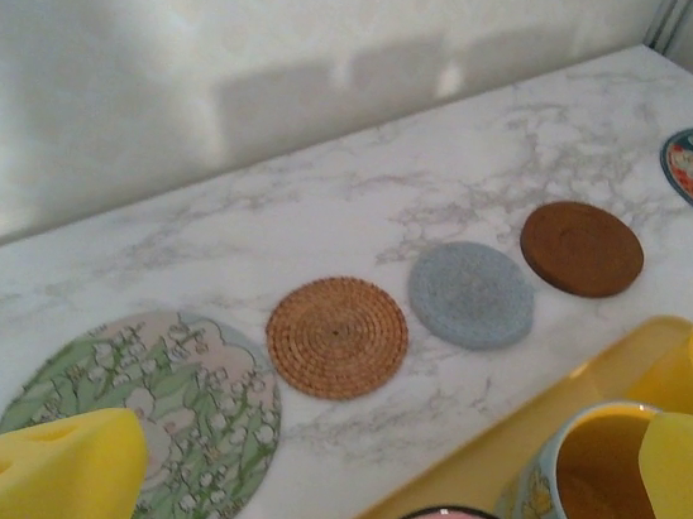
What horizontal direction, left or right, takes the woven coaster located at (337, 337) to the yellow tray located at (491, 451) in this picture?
right
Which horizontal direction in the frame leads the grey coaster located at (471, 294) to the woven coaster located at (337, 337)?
left
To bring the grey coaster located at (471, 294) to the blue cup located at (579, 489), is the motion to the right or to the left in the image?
right
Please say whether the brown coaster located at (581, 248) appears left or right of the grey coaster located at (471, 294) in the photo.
right
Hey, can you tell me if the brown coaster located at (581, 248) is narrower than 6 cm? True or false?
False
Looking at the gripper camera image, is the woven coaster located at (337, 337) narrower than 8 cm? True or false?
False
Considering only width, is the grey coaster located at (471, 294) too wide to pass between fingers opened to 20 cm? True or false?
False
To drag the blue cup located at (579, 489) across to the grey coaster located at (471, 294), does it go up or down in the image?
up
